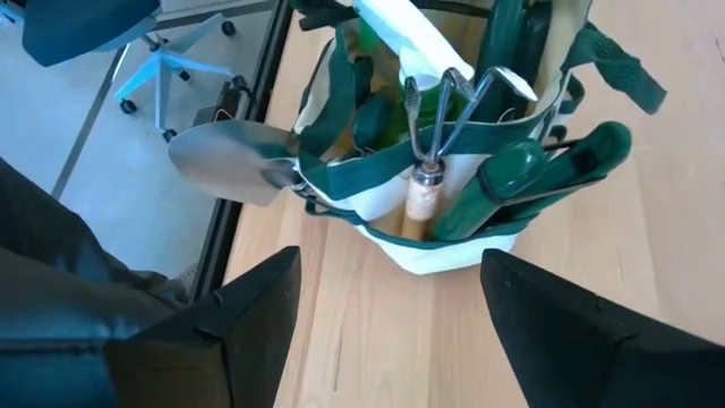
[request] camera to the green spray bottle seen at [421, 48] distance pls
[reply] I'd estimate 17.6 centimeters.
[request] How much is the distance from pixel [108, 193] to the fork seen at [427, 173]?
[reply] Close to 186.9 centimeters.
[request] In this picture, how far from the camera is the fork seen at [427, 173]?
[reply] Somewhere near 17.0 centimeters.
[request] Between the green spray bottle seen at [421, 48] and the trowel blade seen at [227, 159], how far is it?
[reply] The distance is about 11.0 centimeters.
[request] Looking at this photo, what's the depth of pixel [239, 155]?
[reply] Close to 18.7 centimeters.
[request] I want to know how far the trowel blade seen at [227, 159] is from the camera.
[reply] It's 18.4 centimeters away.
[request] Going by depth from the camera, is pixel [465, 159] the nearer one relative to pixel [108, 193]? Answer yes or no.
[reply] yes
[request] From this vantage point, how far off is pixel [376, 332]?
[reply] Its depth is about 27.2 centimeters.
